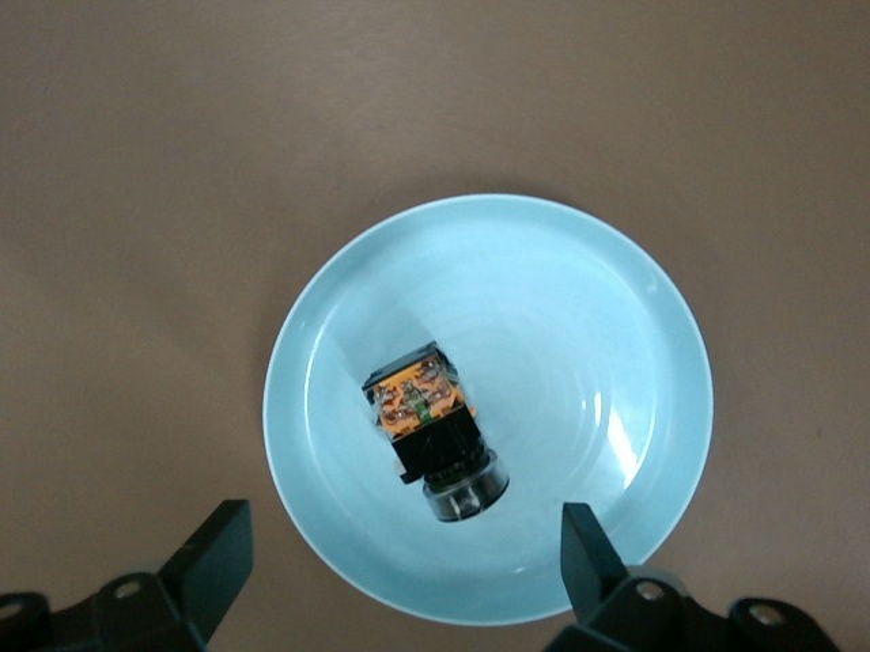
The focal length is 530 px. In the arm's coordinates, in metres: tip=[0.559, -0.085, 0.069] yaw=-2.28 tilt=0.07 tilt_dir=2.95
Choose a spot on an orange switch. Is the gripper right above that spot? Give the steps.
Orange switch: at (431, 432)
Going straight down, the gripper lands at: (409, 473)
Gap right in the image ≈ 0.009 m
Gap up in the image ≈ 0.017 m
Image right, in the arm's axes = (cos(yaw), sin(yaw)) = (cos(-2.28), sin(-2.28)) = (-0.651, -0.759)
Image up, in the arm's axes = (-sin(yaw), cos(yaw)) = (0.759, -0.651)
Move = gap right · image right + gap up · image up = 0.009 · (-0.651, -0.759) + 0.017 · (0.759, -0.651) = (0.007, -0.018) m
Target = tip + move = (0.559, -0.085) + (0.007, -0.018) = (0.566, -0.103) m
Length of the move = √(0.007² + (-0.018)²) = 0.019 m
Lined up (within 0.02 m)? 0.019 < 0.02, so yes
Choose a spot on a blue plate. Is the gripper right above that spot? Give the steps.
Blue plate: at (600, 341)
Going straight down, the gripper lands at: (409, 473)
Gap right in the image ≈ 0.083 m
Gap up in the image ≈ 0.046 m
Image right, in the arm's axes = (cos(yaw), sin(yaw)) = (cos(-2.28), sin(-2.28)) = (-0.651, -0.759)
Image up, in the arm's axes = (-sin(yaw), cos(yaw)) = (0.759, -0.651)
Move = gap right · image right + gap up · image up = 0.083 · (-0.651, -0.759) + 0.046 · (0.759, -0.651) = (-0.019, -0.093) m
Target = tip + move = (0.559, -0.085) + (-0.019, -0.093) = (0.540, -0.178) m
Length of the move = √((-0.019)² + (-0.093)²) = 0.095 m
Lined up (within 0.02 m)? 0.095 ≥ 0.02, so no
